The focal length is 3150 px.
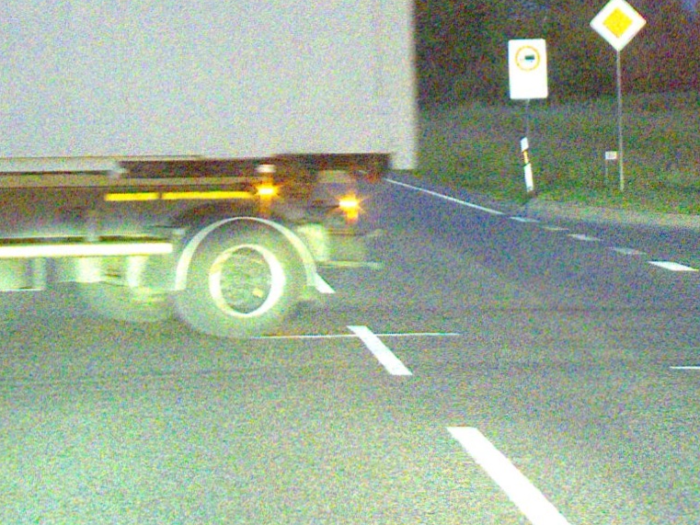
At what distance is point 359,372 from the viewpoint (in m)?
18.0

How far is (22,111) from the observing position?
19691mm

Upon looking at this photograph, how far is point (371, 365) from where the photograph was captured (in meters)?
18.6

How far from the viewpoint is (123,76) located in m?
20.0

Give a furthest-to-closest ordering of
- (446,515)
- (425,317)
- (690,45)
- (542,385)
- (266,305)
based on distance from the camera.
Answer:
(690,45) > (425,317) > (266,305) > (542,385) > (446,515)

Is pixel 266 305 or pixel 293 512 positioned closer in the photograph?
pixel 293 512

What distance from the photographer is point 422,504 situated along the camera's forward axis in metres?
12.1

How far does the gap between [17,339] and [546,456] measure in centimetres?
695

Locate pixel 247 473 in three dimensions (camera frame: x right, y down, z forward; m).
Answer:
(-0.42, 0.88, 13.19)

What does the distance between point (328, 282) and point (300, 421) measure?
211 inches

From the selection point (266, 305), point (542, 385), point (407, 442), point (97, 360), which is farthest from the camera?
point (266, 305)

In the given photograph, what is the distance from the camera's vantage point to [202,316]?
22324 mm

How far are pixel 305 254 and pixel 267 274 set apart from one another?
43cm

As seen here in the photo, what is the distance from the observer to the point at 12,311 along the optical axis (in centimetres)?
2343

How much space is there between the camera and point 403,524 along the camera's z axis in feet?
37.9

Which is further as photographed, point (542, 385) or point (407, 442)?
point (542, 385)

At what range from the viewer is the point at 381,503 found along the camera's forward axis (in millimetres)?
12194

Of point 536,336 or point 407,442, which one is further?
point 536,336

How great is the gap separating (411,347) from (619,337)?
1.70 meters

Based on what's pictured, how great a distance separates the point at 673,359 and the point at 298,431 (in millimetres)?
4951

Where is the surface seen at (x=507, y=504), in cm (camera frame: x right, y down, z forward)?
(59, 91, 1207)

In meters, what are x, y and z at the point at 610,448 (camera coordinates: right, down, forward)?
(1.16, 0.82, 14.15)

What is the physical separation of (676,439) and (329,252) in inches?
246
